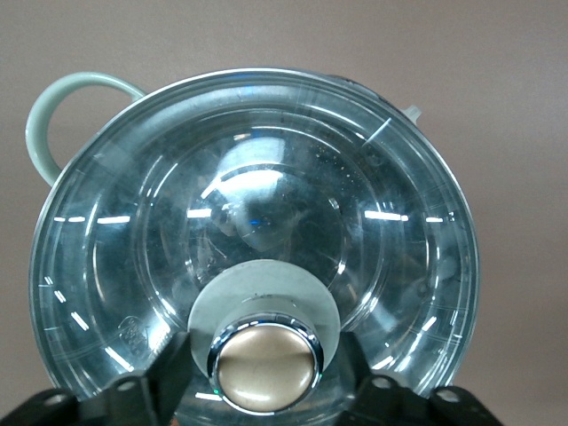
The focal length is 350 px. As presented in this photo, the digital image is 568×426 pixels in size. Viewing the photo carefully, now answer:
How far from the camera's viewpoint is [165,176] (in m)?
0.200

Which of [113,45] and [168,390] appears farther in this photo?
[113,45]

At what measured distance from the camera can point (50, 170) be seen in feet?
0.607

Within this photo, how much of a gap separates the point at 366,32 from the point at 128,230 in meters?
0.248

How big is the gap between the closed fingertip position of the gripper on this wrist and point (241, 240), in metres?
0.078

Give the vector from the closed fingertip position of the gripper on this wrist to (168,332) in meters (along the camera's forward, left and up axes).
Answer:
(0.061, 0.068, -0.014)

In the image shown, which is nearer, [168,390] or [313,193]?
[168,390]

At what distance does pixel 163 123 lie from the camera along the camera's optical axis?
17.5 cm

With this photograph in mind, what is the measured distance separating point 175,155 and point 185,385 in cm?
11.8

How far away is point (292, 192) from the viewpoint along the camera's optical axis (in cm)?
21.9

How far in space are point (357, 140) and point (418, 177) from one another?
0.131 ft

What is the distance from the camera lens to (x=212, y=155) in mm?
202

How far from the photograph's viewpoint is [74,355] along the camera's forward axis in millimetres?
193

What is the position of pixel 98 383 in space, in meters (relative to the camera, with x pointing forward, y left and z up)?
(0.200, 0.110, -0.098)

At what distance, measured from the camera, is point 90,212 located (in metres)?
0.185

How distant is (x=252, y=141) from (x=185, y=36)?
149 mm

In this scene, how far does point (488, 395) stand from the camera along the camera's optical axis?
14.88 inches

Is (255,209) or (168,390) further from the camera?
(255,209)

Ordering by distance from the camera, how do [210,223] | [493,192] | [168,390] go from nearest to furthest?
[168,390] → [210,223] → [493,192]

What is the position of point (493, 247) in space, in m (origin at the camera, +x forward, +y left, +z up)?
(0.341, -0.207, -0.030)

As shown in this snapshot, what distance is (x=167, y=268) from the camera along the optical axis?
0.718ft

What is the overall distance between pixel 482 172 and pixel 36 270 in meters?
0.355

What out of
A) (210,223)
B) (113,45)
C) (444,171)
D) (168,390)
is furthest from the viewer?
(113,45)

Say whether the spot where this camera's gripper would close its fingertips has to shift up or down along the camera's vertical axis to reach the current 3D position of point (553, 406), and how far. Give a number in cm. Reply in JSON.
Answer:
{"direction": "down", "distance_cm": 15.2}

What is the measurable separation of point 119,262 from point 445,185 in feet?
0.632

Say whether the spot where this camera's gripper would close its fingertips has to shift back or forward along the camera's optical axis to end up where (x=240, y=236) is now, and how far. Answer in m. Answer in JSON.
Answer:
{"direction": "forward", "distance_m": 0.059}

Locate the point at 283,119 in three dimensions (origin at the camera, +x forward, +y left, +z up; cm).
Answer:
(19.0, 0.2, 5.4)
